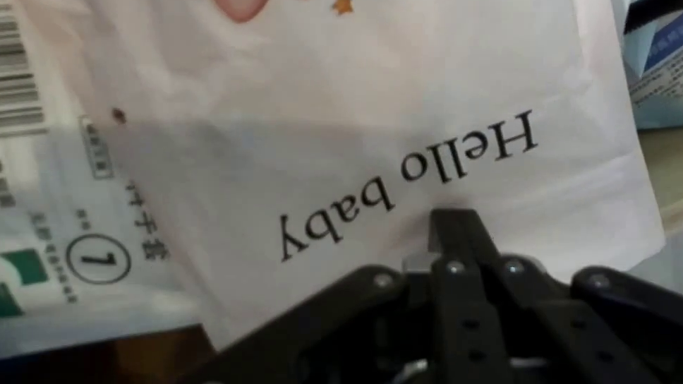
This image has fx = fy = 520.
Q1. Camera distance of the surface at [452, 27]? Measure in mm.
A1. 142 millimeters

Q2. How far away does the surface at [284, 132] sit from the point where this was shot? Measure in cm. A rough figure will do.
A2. 15 centimeters

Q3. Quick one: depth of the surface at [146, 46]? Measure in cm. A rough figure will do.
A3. 14 centimeters

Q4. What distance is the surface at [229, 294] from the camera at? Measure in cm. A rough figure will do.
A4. 17 centimeters

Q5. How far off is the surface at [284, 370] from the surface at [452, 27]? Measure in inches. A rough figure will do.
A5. 4 inches

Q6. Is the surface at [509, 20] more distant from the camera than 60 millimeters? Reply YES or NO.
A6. YES

